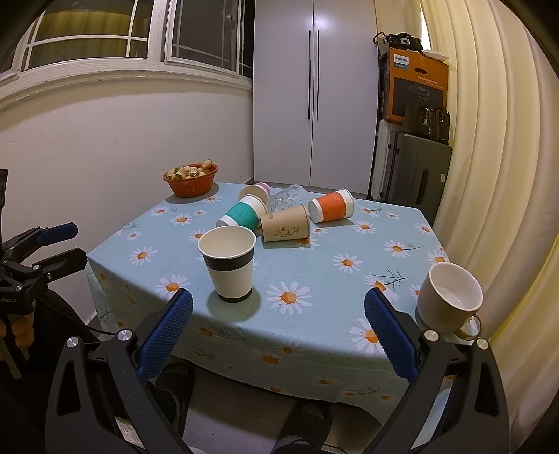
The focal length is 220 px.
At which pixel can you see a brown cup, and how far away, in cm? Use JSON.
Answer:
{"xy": [285, 223], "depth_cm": 39.6}

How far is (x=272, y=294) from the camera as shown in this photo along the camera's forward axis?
309mm

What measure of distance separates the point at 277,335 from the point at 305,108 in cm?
166.6

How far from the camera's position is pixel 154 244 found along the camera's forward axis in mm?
411

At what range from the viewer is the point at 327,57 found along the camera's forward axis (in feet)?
3.94

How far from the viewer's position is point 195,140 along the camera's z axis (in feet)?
3.55

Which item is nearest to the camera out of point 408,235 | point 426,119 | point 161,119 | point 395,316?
point 395,316

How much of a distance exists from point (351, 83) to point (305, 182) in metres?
0.94

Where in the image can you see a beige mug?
[449,300]

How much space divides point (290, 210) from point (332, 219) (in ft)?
0.43

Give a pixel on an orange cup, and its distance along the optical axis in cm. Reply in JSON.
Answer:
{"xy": [331, 205], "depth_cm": 46.7}

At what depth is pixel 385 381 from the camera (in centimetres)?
23.2

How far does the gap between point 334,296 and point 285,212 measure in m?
0.18

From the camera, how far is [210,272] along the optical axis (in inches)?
10.54

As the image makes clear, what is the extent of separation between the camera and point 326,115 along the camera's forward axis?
4.798ft

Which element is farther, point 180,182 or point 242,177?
point 242,177

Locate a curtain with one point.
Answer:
(496,174)

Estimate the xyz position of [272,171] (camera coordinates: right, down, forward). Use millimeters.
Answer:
(-38, -531, 1837)

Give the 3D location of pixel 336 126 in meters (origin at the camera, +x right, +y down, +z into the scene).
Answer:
(0.461, -0.825, 1.485)

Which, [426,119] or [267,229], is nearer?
[267,229]

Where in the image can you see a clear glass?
(286,196)

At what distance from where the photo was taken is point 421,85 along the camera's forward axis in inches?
34.96

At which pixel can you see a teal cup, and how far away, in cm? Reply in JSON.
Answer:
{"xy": [241, 212], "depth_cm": 41.1}
